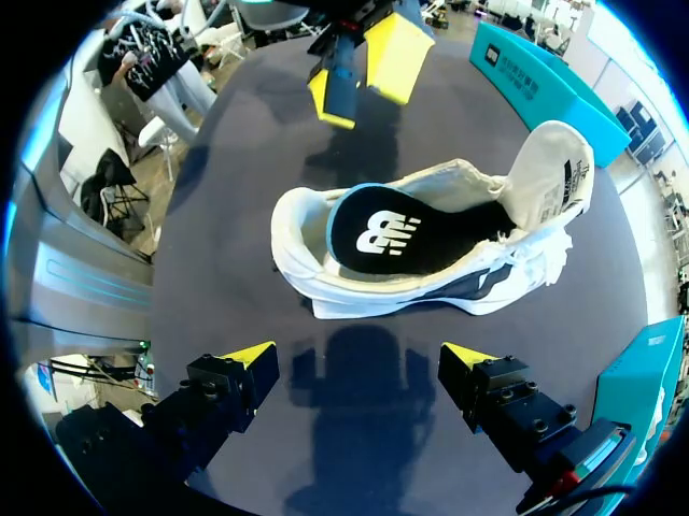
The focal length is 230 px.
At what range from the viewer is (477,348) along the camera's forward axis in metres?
0.194

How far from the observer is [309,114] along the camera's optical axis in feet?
0.950

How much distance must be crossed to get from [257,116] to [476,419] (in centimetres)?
44.7

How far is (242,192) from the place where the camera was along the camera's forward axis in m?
0.252

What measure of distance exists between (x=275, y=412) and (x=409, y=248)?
0.203m

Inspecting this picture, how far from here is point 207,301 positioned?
0.214m

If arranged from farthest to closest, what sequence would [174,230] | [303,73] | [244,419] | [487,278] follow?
[303,73] → [174,230] → [487,278] → [244,419]

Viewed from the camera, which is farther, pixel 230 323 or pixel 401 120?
pixel 401 120

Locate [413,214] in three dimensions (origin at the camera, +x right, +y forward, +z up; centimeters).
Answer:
(3.8, 15.4, 3.5)

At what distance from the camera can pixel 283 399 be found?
18.6cm

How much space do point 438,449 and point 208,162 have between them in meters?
0.489

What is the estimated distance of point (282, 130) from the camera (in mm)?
281

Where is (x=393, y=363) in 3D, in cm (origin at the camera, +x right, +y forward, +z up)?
(3.1, 19.4, -9.2)

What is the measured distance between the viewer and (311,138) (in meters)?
0.272

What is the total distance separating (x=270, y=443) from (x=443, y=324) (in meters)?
0.221

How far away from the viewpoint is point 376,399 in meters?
0.185

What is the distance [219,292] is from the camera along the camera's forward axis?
0.712 ft

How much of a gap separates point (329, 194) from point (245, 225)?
15.4cm

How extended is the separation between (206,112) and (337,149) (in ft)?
1.172

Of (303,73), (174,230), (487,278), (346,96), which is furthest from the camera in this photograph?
(303,73)

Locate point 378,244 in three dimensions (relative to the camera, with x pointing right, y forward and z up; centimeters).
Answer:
(1.2, 14.8, 1.3)

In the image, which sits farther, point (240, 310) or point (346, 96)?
point (240, 310)

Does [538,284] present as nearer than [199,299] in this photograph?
Yes
